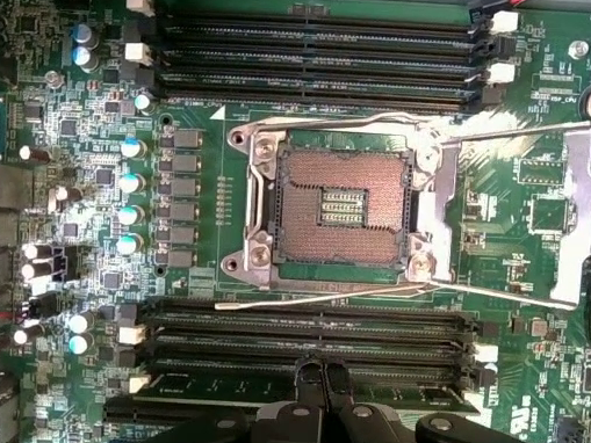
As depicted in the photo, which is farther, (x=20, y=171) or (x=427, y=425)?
(x=20, y=171)

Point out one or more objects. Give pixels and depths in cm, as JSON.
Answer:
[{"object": "empty processor socket", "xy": [341, 203], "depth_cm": 20.1}]

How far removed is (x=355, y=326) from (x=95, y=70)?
16.1cm

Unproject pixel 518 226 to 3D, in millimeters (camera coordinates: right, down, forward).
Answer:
(99, 2, 203)

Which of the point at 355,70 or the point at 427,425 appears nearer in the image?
the point at 427,425

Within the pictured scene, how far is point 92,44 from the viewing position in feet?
0.647

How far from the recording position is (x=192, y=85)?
0.198 meters

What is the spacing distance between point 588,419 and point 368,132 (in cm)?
16.4

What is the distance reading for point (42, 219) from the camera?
201 millimetres

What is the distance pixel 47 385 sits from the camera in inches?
7.95

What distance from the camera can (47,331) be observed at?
20.2 centimetres

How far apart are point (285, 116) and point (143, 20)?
0.224ft

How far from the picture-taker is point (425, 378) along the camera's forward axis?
7.81 inches

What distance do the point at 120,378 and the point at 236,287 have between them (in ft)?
0.224

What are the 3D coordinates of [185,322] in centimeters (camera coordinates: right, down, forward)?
(-4.9, 4.5, 20.0)

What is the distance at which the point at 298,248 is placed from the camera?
20.0 centimetres

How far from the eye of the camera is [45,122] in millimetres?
201
